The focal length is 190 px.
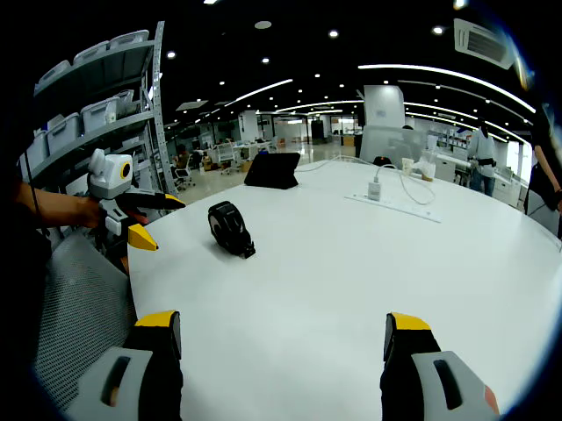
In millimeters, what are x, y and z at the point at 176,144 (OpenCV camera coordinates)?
(-3493, -2590, 4914)

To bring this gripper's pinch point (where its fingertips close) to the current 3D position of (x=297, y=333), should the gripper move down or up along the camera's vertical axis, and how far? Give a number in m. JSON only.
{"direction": "down", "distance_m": 0.061}

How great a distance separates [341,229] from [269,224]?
16.0cm

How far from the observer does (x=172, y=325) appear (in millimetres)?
78

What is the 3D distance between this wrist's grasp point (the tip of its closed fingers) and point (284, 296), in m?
0.113

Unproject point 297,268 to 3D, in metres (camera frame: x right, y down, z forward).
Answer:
(0.021, 0.069, 0.280)

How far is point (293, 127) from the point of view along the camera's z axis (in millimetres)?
5086

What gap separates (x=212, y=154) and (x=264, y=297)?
5.558 meters

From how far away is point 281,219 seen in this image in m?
0.436

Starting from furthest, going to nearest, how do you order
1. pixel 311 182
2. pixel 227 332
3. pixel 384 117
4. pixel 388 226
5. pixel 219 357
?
pixel 384 117 → pixel 311 182 → pixel 388 226 → pixel 227 332 → pixel 219 357

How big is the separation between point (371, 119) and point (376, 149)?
4689 mm

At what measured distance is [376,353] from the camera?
14.1 centimetres

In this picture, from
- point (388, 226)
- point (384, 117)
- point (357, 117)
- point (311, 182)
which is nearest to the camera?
point (388, 226)

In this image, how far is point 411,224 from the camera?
1.166 ft

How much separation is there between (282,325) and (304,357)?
0.048m

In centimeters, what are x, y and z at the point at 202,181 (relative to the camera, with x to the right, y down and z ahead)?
(-201.1, -106.0, 421.8)

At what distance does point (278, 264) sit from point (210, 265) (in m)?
0.123

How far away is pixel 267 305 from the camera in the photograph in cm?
22.1

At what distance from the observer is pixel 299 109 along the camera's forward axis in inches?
196.51

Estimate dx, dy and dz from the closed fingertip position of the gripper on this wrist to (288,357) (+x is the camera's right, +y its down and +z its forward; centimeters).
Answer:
(0.1, 7.6, 3.0)

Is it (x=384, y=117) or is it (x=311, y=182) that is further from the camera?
(x=384, y=117)

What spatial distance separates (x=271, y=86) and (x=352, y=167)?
16.190 feet

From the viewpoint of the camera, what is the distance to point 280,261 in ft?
0.984

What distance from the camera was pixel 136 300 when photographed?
225mm

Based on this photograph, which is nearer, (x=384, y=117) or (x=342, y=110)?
(x=384, y=117)

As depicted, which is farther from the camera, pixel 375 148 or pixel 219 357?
pixel 375 148

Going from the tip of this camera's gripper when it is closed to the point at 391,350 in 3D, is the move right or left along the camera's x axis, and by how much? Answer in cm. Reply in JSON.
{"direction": "right", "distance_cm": 5.0}
